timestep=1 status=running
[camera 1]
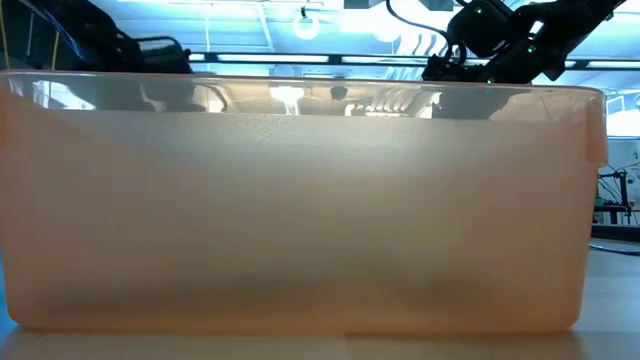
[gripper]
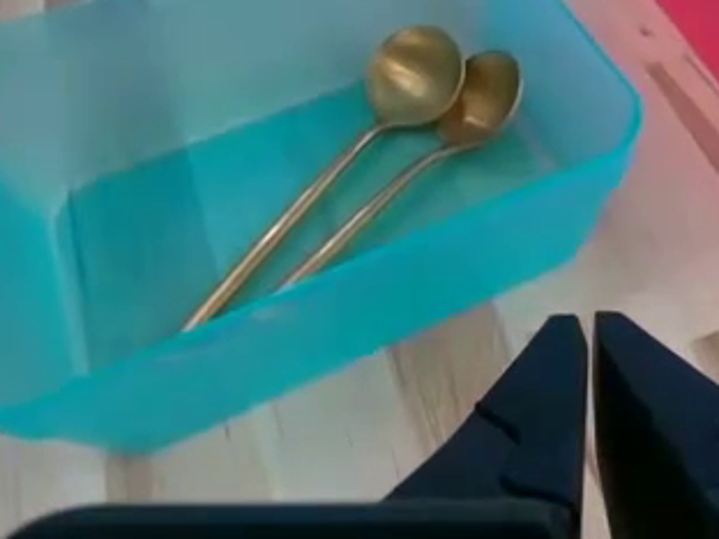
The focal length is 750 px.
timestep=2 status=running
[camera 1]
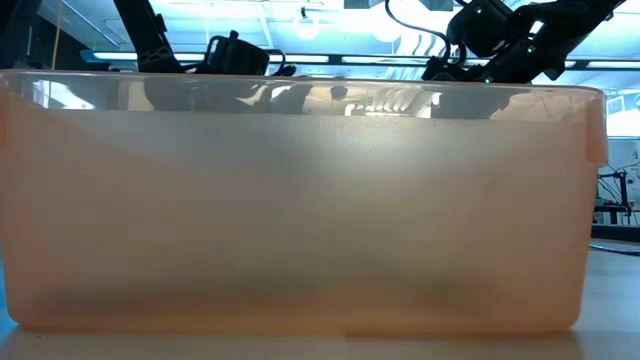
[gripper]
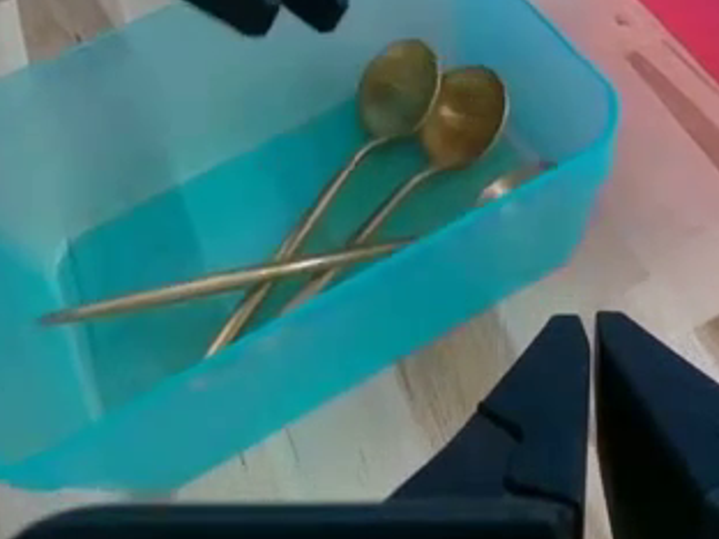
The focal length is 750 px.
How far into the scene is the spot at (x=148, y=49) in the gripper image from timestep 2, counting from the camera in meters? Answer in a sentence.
The range from the camera to the spot at (x=148, y=49) in the gripper image from timestep 2 is 0.260 metres.
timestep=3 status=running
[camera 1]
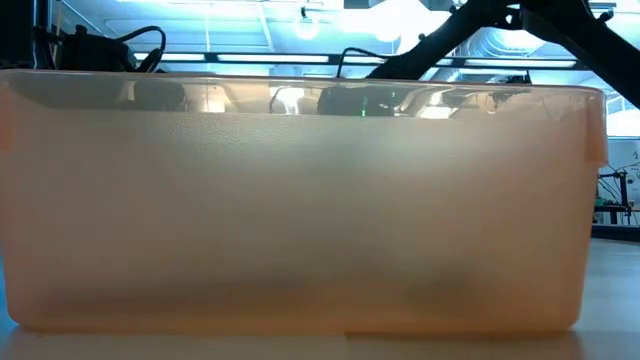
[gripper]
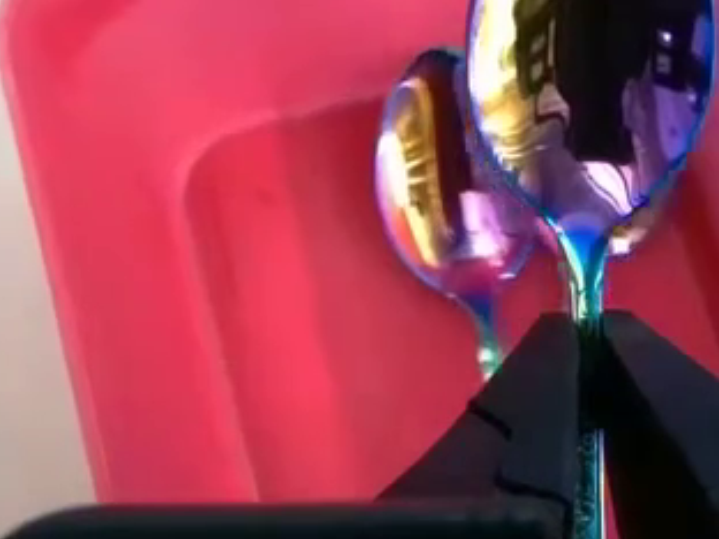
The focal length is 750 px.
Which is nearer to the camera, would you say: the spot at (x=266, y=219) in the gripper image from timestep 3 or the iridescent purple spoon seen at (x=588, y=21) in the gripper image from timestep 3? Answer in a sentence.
Between the spot at (x=266, y=219) in the gripper image from timestep 3 and the iridescent purple spoon seen at (x=588, y=21) in the gripper image from timestep 3, the one that comes first in depth is the iridescent purple spoon seen at (x=588, y=21) in the gripper image from timestep 3.
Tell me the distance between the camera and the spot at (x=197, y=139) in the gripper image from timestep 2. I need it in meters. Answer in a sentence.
Looking through the camera, the spot at (x=197, y=139) in the gripper image from timestep 2 is about 0.294 metres away.
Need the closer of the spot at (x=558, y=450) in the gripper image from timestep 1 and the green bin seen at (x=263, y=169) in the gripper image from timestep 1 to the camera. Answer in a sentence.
Of the spot at (x=558, y=450) in the gripper image from timestep 1 and the green bin seen at (x=263, y=169) in the gripper image from timestep 1, the camera is closer to the spot at (x=558, y=450) in the gripper image from timestep 1.
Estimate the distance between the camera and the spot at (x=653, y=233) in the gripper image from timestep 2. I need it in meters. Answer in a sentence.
From the lens, the spot at (x=653, y=233) in the gripper image from timestep 2 is about 0.247 metres away.
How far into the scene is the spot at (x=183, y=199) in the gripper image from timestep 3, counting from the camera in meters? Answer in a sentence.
From the look of it, the spot at (x=183, y=199) in the gripper image from timestep 3 is 0.172 metres from the camera.
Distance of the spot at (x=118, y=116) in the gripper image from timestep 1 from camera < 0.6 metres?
yes
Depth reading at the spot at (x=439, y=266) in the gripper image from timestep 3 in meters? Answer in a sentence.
The z-distance from the camera to the spot at (x=439, y=266) in the gripper image from timestep 3 is 0.145 metres.
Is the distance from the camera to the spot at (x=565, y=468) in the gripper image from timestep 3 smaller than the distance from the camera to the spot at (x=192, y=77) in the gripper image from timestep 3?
yes
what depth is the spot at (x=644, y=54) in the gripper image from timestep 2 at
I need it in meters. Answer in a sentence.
The camera's distance to the spot at (x=644, y=54) in the gripper image from timestep 2 comes out to 0.285 metres.
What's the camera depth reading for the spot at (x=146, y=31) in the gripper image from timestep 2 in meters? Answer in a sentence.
The spot at (x=146, y=31) in the gripper image from timestep 2 has a depth from the camera of 0.255 metres.
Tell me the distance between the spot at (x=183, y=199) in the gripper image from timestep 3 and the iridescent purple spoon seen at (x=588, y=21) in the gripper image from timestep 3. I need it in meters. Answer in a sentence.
A string stretched from the spot at (x=183, y=199) in the gripper image from timestep 3 to the iridescent purple spoon seen at (x=588, y=21) in the gripper image from timestep 3 would measure 0.102 metres.
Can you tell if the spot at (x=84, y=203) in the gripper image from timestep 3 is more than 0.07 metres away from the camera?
yes
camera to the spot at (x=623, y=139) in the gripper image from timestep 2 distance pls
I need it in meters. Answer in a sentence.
The spot at (x=623, y=139) in the gripper image from timestep 2 is at a depth of 0.268 metres.
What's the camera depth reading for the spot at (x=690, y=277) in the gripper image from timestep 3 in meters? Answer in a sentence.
The camera sees the spot at (x=690, y=277) in the gripper image from timestep 3 at a depth of 0.171 metres.
